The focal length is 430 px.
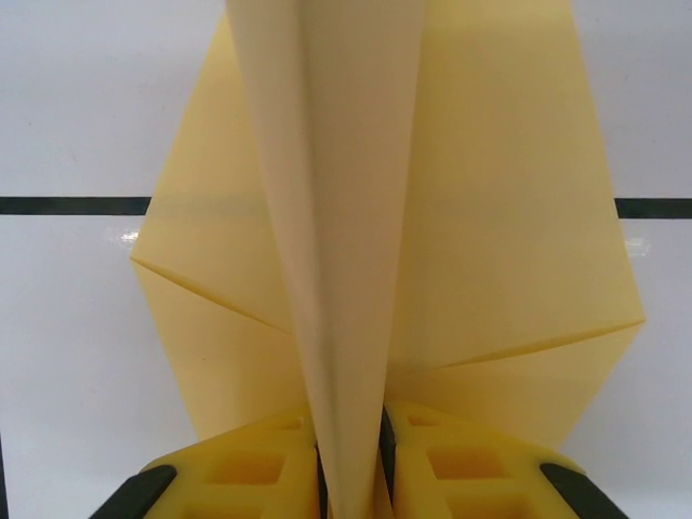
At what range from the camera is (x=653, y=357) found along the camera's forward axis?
3.37 inches

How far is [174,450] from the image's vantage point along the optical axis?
0.098m

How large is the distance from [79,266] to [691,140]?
0.127 m

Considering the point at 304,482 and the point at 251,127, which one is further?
the point at 251,127

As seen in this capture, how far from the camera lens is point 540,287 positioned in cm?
8.4

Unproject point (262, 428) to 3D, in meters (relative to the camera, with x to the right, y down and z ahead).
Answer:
(-0.015, 0.029, 0.076)

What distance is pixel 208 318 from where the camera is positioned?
91 mm

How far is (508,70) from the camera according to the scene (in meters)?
0.079

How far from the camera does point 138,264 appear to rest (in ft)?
0.303

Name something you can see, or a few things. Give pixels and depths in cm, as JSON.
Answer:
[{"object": "paper plane", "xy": [508, 216], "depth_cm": 8.2}]

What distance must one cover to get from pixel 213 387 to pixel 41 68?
0.251 feet

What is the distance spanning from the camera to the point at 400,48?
2.98 inches

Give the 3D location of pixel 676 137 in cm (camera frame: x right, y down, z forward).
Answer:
(6.3, -2.4, 8.0)

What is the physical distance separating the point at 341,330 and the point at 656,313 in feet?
0.211

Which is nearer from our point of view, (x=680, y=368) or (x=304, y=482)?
(x=304, y=482)

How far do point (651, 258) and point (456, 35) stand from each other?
0.189 ft

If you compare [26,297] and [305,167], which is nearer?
[305,167]

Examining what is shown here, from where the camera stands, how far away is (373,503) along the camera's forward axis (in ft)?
0.259
